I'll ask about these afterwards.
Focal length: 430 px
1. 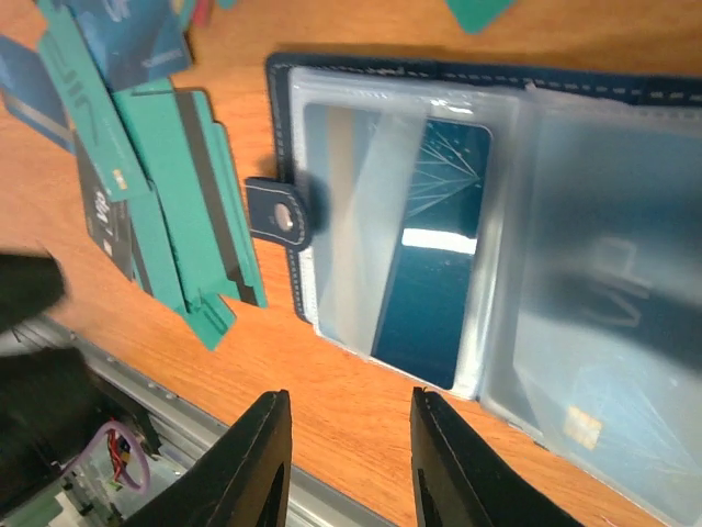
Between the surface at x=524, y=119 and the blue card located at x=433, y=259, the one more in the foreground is the surface at x=524, y=119.
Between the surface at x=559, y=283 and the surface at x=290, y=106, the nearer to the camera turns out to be the surface at x=559, y=283.
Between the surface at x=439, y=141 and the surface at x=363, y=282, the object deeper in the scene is the surface at x=363, y=282.
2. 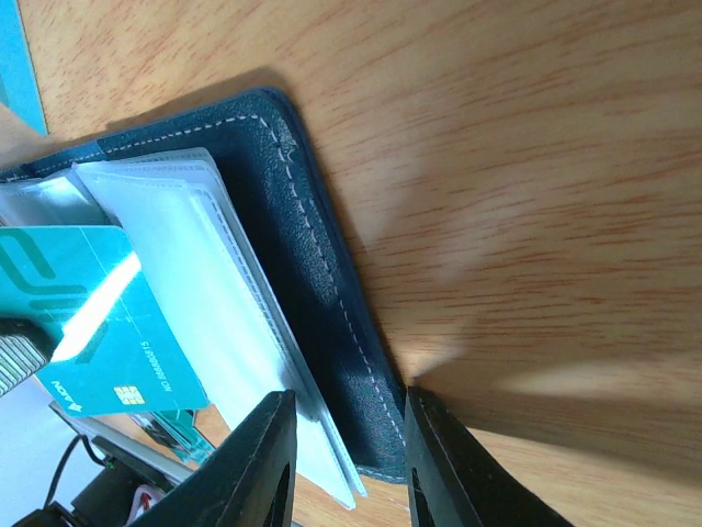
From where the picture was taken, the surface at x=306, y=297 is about 8.5 cm away.
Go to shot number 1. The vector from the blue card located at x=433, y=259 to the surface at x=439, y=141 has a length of 3.2 cm.
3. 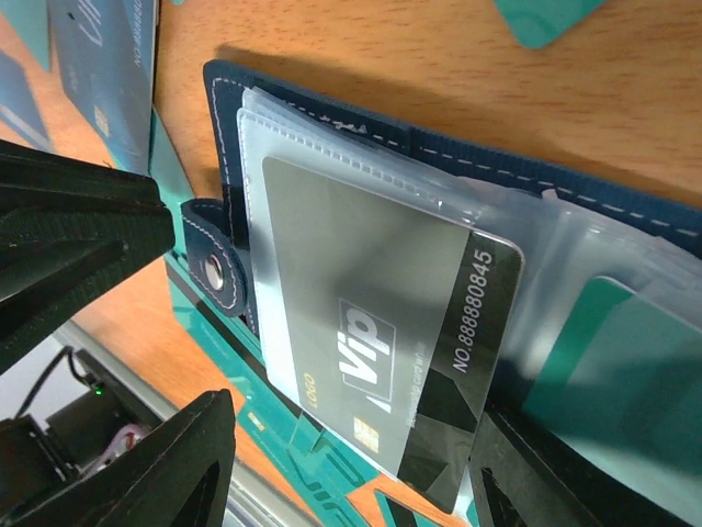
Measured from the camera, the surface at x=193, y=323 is 20.2 cm away.
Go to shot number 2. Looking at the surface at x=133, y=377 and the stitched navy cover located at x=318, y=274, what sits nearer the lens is the stitched navy cover located at x=318, y=274.
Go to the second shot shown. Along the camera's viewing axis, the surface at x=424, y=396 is 8.8 cm out.
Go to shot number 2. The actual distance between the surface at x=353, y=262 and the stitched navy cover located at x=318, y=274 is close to 0.7 cm.
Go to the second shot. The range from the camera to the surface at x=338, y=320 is 8.5 cm.
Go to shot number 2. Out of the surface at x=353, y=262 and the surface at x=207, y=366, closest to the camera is the surface at x=353, y=262.
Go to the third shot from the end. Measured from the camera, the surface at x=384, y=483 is 21.1 cm away.
